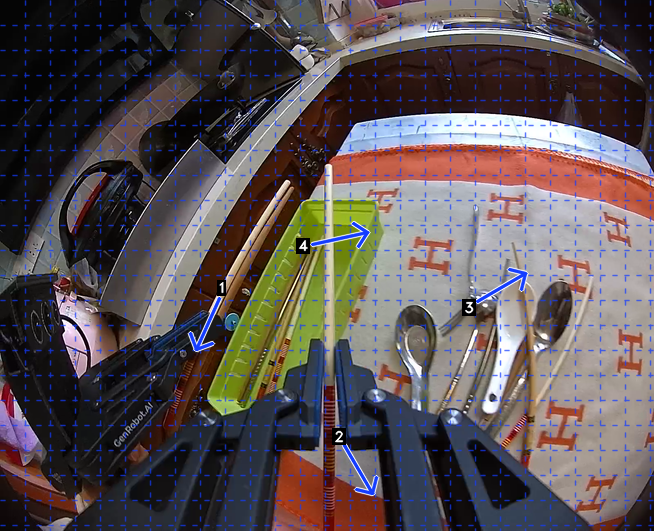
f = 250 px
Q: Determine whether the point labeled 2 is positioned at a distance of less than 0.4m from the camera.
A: Yes
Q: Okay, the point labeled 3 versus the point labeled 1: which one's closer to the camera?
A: The point labeled 1
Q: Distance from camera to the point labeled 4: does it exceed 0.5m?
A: No
